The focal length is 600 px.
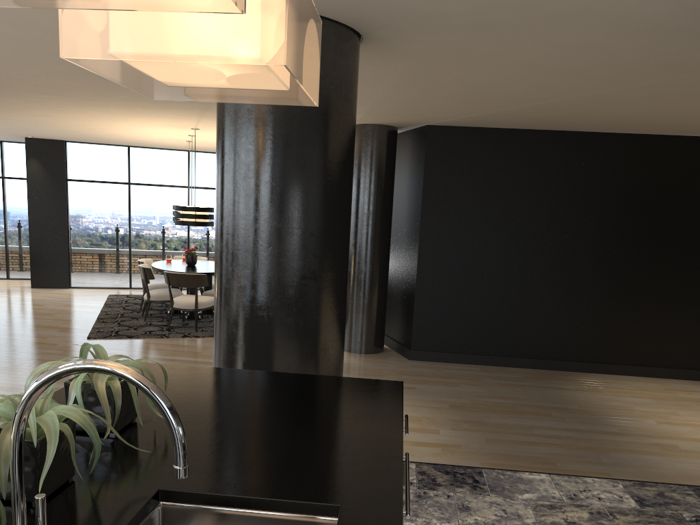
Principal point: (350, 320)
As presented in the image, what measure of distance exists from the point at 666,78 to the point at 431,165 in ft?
9.83

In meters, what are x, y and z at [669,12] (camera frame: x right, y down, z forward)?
(1.53, -1.47, 2.89)

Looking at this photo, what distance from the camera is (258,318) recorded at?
3381mm

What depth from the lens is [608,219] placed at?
6.82 meters

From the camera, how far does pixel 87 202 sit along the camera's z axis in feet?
37.5

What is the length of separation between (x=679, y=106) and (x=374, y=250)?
11.2 ft

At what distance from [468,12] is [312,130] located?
0.99m

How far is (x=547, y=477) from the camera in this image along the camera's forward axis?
11.8 feet

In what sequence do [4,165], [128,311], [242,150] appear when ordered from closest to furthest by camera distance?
[242,150]
[128,311]
[4,165]

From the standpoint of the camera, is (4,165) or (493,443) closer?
(493,443)

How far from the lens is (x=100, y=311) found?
30.5 feet

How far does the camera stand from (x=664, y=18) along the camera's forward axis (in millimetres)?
2965

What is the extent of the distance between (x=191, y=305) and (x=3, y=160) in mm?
6718

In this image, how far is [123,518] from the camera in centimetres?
125

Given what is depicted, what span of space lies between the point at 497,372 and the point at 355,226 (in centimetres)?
239

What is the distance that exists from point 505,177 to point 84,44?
5994mm

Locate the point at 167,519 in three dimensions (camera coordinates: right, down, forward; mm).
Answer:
(-423, 462, 1400)

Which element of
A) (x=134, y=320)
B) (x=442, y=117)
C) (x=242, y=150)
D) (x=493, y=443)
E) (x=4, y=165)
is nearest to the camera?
(x=242, y=150)

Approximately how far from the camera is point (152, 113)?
706cm

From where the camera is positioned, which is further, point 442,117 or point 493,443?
point 442,117

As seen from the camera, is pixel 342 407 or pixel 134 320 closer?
pixel 342 407

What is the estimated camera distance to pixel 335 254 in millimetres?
3585

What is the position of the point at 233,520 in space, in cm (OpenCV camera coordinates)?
(-27, 46, 139)
